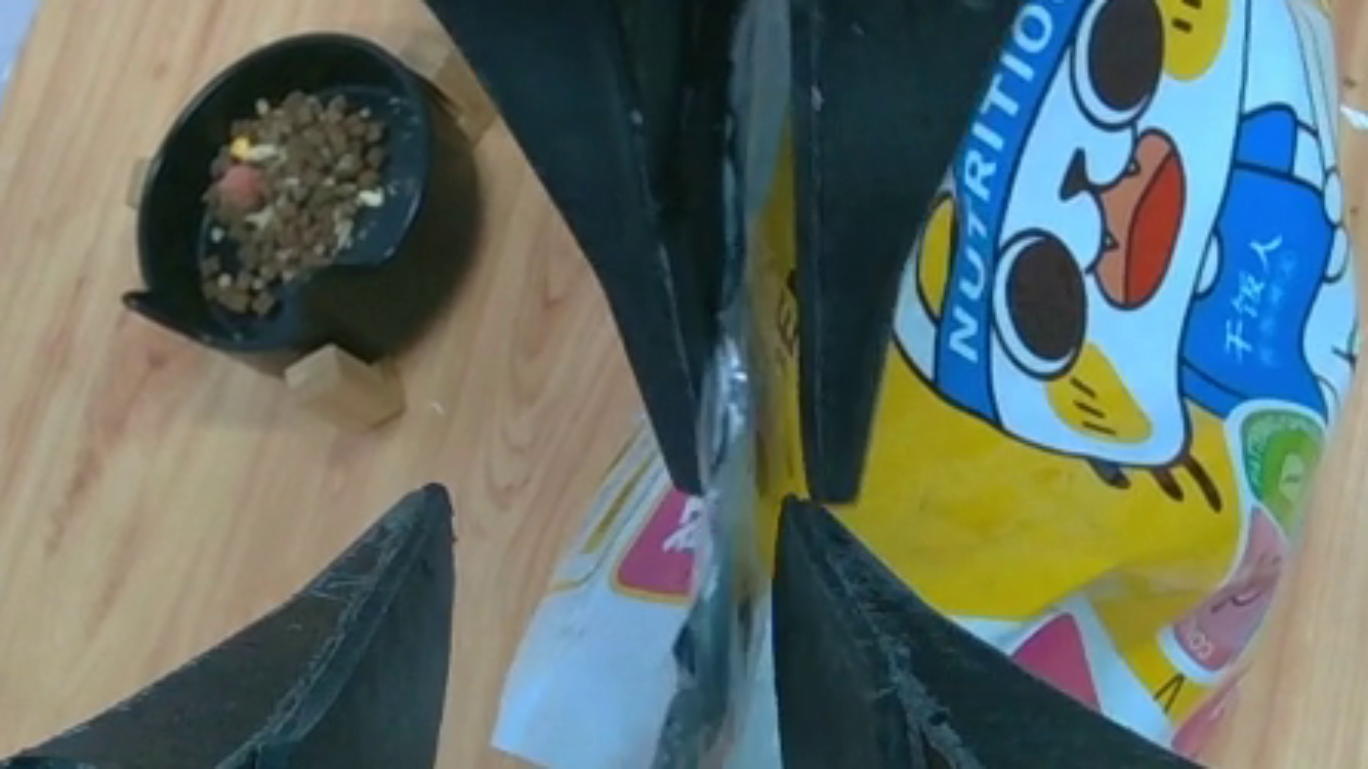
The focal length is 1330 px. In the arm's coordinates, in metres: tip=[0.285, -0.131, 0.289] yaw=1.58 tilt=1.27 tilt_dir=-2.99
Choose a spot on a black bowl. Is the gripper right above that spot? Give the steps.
Black bowl: pixel (358, 309)
Going straight down, the gripper lands at: (1007, 726)
Gap right in the image ~ -0.202 m
Gap up in the image ~ 0.144 m
Image right, in the arm's axes = (cos(yaw), sin(yaw)) = (cos(1.58), sin(1.58)) = (-0.009, 1.000)
Image up, in the arm's axes = (-sin(yaw), cos(yaw)) = (-1.000, -0.009)
Move = gap right * image right + gap up * image up = -0.202 * (-0.009, 1.000) + 0.144 * (-1.000, -0.009) = (-0.142, -0.203) m
New position = tip + move = (0.285, -0.131) + (-0.142, -0.203) = (0.143, -0.334) m
Distance to move = sqrt((-0.142)**2 + (-0.203)**2) = 0.248 m
Lined up (within 0.02 m)? 0.248 >= 0.02, so no
